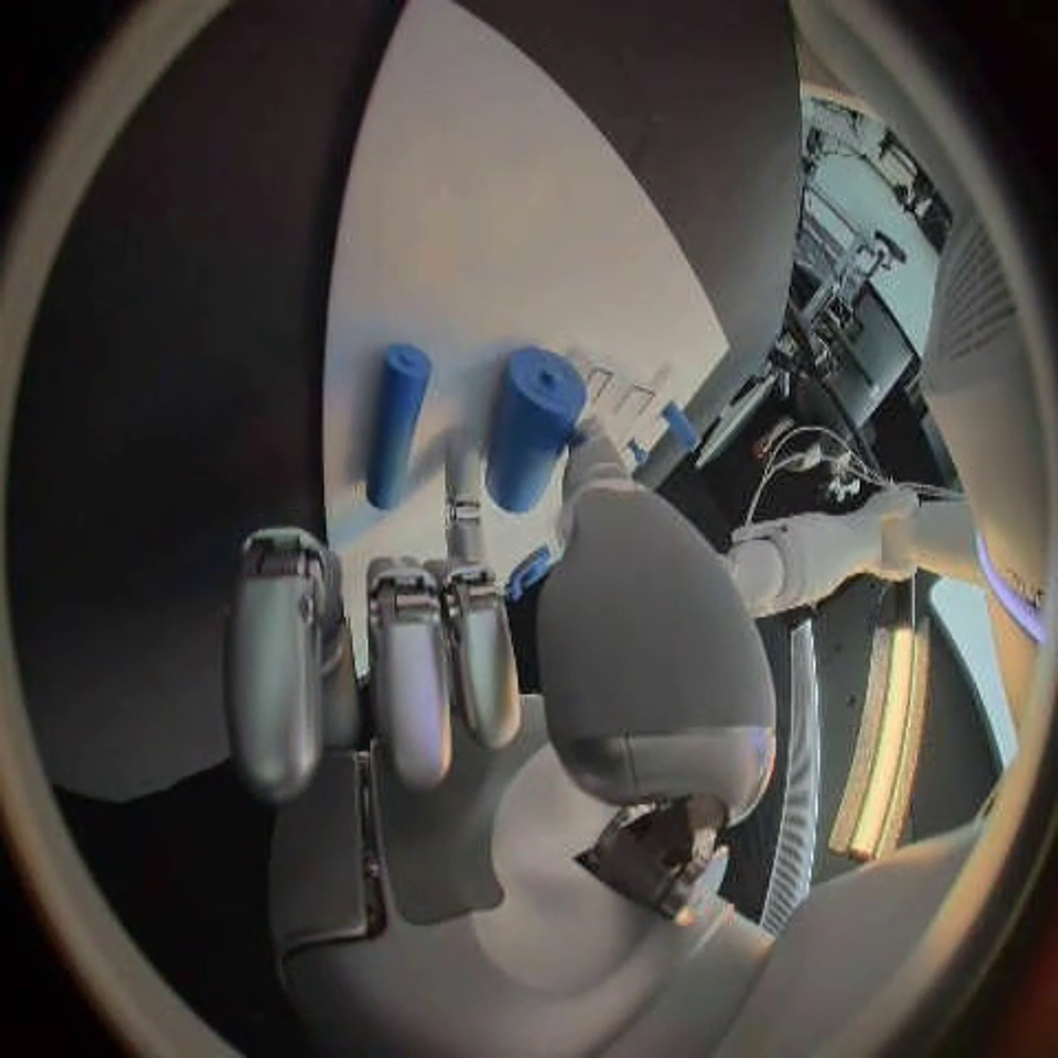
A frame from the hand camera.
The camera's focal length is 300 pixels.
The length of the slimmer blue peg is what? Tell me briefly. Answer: Approximately 48 mm.
